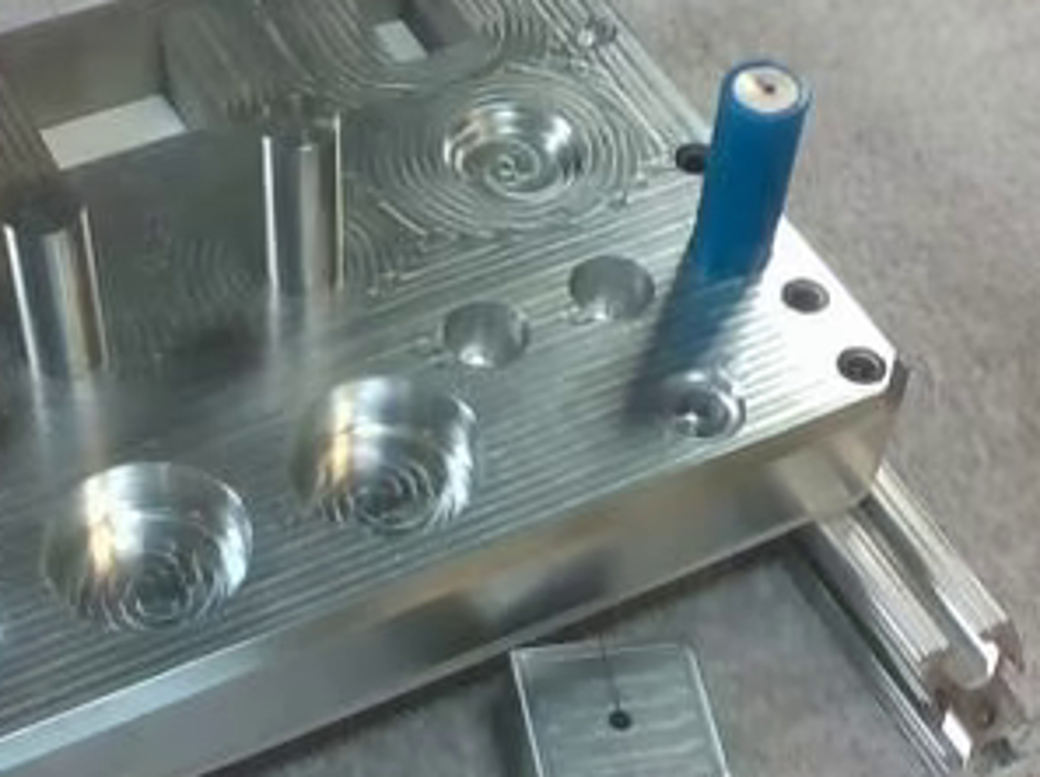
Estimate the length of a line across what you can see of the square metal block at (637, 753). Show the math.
Physical size ~ 4.2 cm
Edge pixels: (512, 766), (718, 745)
Apparent size = sqrt((718 - 512)**2 + (766 - 745)**2) = 207 px
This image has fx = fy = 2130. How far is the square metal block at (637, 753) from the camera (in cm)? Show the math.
Depth = focal length * physical size / apparent size = 2130 * 4.2 / 207 = 43.2 cm
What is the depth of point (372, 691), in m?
0.43
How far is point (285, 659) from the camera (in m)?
0.41
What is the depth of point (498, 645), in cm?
44.7
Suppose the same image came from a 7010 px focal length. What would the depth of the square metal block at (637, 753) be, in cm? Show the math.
Depth = focal length * physical size / apparent size = 7010 * 4.2 / 207 = 142.2 cm
